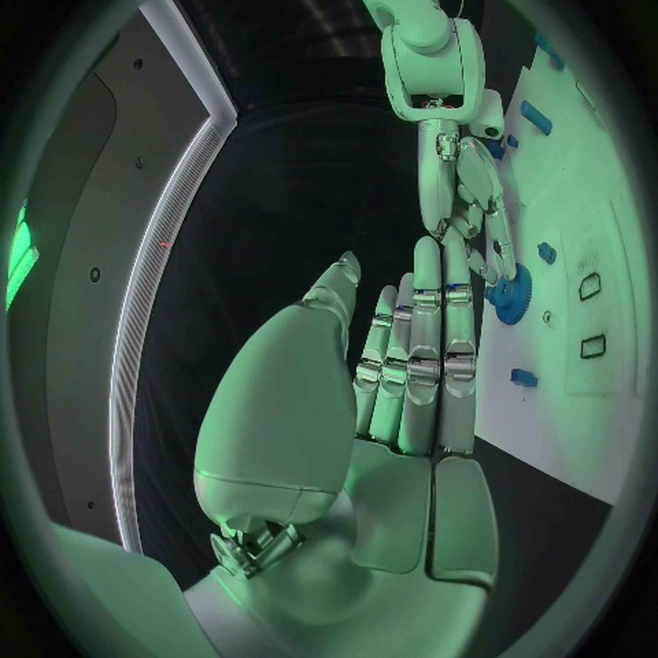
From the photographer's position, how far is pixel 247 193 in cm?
74.4

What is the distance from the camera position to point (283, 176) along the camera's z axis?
710 millimetres

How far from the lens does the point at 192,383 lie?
664 mm

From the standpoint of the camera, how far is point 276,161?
0.741 meters

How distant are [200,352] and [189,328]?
13.3cm

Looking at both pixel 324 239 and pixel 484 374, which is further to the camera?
pixel 324 239

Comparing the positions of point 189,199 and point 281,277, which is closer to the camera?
point 281,277

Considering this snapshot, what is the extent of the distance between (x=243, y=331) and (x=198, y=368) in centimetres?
27.8

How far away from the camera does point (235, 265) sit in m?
0.688

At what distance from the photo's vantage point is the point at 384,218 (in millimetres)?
574

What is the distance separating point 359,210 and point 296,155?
0.424m

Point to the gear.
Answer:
(514, 294)

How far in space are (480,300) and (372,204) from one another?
1.565ft

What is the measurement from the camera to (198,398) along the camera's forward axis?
646 millimetres

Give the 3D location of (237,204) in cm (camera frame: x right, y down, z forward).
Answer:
(-44.7, -47.5, 74.7)

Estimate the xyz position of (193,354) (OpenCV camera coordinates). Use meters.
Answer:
(-0.601, 0.086, 0.682)

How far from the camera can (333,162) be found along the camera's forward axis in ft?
2.171

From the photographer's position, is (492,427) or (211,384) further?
(211,384)
